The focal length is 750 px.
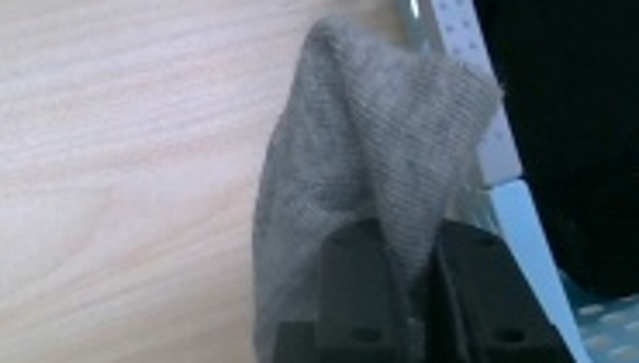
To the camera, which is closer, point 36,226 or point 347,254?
point 347,254

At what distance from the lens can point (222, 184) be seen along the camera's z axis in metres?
0.268

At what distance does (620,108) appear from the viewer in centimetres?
28.3

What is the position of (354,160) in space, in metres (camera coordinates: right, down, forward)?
(0.005, -0.003, 0.118)

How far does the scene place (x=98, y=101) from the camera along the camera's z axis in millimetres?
263

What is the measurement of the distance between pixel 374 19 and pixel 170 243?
11.0 centimetres

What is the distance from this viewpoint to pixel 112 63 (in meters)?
0.264

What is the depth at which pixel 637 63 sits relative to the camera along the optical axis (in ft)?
0.930

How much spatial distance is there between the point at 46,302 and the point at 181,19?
0.109 meters

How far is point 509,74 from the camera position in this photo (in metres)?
0.267

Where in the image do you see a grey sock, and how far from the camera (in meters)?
[364,150], 0.110 meters

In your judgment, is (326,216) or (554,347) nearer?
(554,347)

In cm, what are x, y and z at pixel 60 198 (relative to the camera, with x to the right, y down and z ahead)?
(-8.9, 0.6, 26.0)

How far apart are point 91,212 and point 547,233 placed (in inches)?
6.07

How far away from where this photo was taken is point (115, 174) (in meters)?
0.263

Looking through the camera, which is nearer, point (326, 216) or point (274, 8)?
point (326, 216)

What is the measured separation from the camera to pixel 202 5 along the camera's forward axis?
0.270 m
